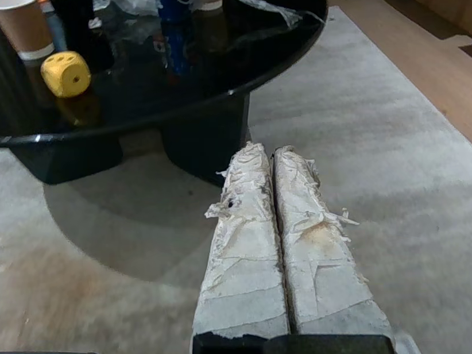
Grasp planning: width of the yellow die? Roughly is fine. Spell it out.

seven centimetres

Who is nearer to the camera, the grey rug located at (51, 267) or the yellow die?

the yellow die

